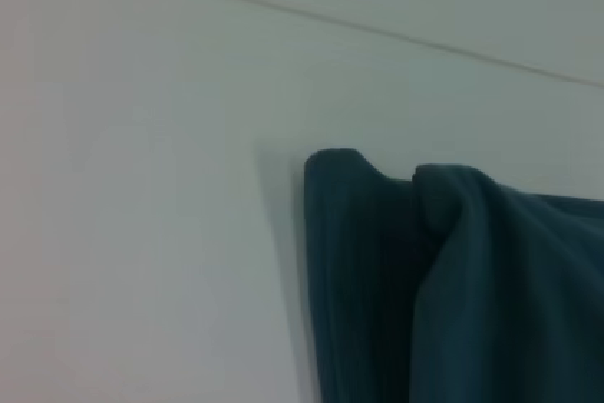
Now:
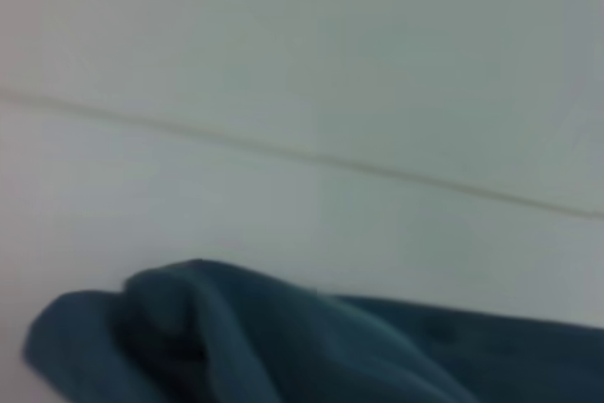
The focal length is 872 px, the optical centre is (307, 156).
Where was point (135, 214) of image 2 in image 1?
[136, 73]
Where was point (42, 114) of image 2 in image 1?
out of view
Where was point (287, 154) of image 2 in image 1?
[323, 19]
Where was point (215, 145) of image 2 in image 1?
[236, 4]
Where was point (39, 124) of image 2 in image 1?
out of view
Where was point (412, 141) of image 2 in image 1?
[473, 15]
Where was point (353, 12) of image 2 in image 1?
out of view
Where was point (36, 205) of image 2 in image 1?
[10, 55]
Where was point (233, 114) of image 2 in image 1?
out of view
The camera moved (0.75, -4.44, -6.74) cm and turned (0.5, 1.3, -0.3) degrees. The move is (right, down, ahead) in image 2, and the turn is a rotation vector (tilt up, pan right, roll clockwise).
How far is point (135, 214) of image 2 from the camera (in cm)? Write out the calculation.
In image 1: (136, 73)
Lens distortion: small
With the camera's turn undone = (136, 73) rotated by (-0.5, -1.3, 0.3) degrees = (116, 79)
Parallax in y = 79 - 214 = -135 px
Pixels from centre = 79 - 156 = -77 px
Depth = (focal length * move down - pixels from centre * move ahead) / parallax = (872 * (-4.44) - (-77) * (-6.74)) / (-135) = (-3871.68 - 518.98) / (-135) = -4390.66 / (-135) = 32.5 cm
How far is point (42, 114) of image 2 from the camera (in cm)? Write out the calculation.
In image 1: out of view, so can't triangulate
Depth by eye: about 33.7 cm
